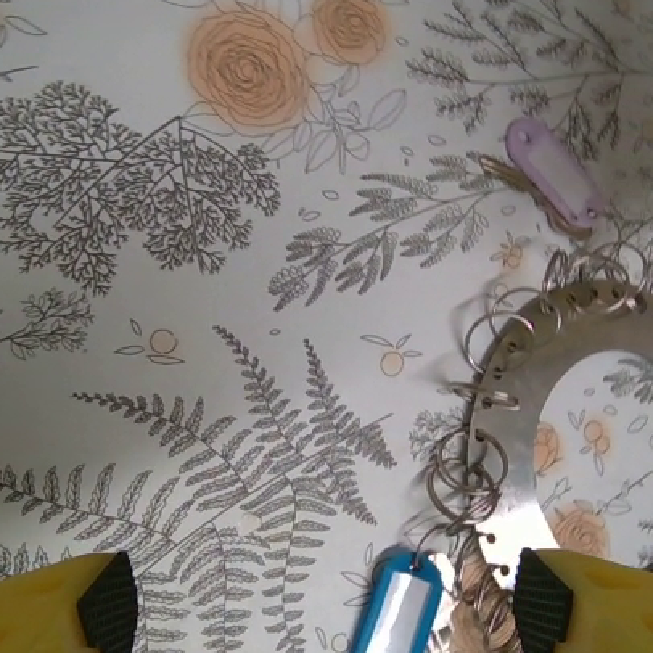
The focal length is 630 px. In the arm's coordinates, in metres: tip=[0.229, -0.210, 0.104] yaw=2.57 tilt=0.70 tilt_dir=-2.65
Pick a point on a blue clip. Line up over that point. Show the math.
Blue clip: pixel (390, 626)
Where the gripper would land: (202, 516)
Offset right in the picture ~ 0.058 m
Offset up in the picture ~ -0.036 m
Picture right, in the arm's axes = (cos(yaw), sin(yaw)) = (cos(2.57), sin(2.57)) = (-0.841, 0.541)
Picture up, in the arm's axes = (-sin(yaw), cos(yaw)) = (-0.541, -0.841)
Move = offset right * picture right + offset up * picture up = 0.058 * (-0.841, 0.541) + (-0.036) * (-0.541, -0.841) = (-0.029, 0.062) m
Goal = tip + move = (0.229, -0.210) + (-0.029, 0.062) = (0.200, -0.148) m
Distance to move = sqrt((-0.029)**2 + 0.062**2) = 0.068 m
Already lined up (within 0.02 m)? 0.068 >= 0.02, so no
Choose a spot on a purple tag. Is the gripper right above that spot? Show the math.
Purple tag: pixel (554, 174)
Where the gripper would land: (202, 516)
Offset right in the picture ~ 0.129 m
Offset up in the picture ~ 0.119 m
Picture right, in the arm's axes = (cos(yaw), sin(yaw)) = (cos(2.57), sin(2.57)) = (-0.841, 0.541)
Picture up, in the arm's axes = (-sin(yaw), cos(yaw)) = (-0.541, -0.841)
Move = offset right * picture right + offset up * picture up = 0.129 * (-0.841, 0.541) + 0.119 * (-0.541, -0.841) = (-0.173, -0.030) m
Goal = tip + move = (0.229, -0.210) + (-0.173, -0.030) = (0.056, -0.240) m
Distance to move = sqrt((-0.173)**2 + (-0.030)**2) = 0.176 m
Lined up (within 0.02 m)? 0.176 >= 0.02, so no
